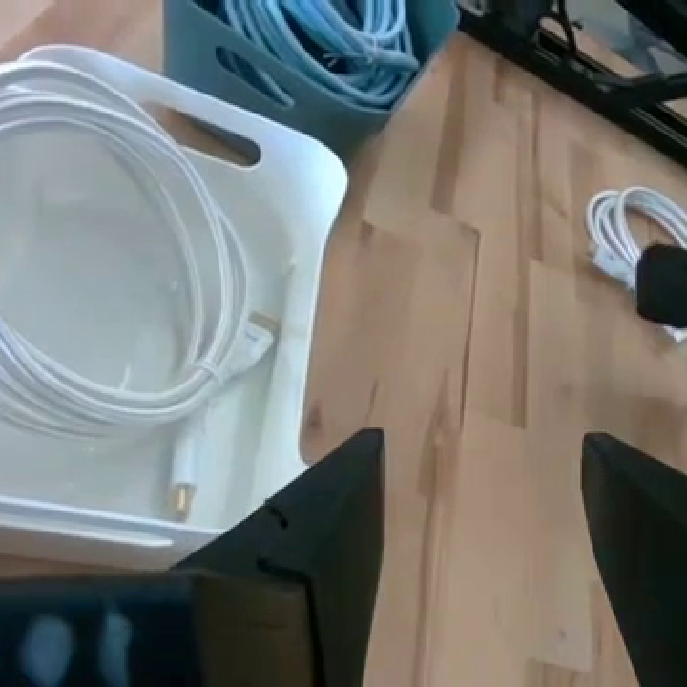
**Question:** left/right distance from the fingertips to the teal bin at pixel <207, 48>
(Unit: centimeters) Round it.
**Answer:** Roughly 13 centimeters left for the teal bin at pixel <207, 48>.

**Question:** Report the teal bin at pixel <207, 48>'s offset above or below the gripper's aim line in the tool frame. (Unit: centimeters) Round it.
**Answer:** In the gripper's frame, the vertical correction needed to align with the teal bin at pixel <207, 48> is 9 centimeters up.

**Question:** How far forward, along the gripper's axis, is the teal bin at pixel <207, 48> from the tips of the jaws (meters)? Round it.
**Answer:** The teal bin at pixel <207, 48> is 0.27 meters ahead.

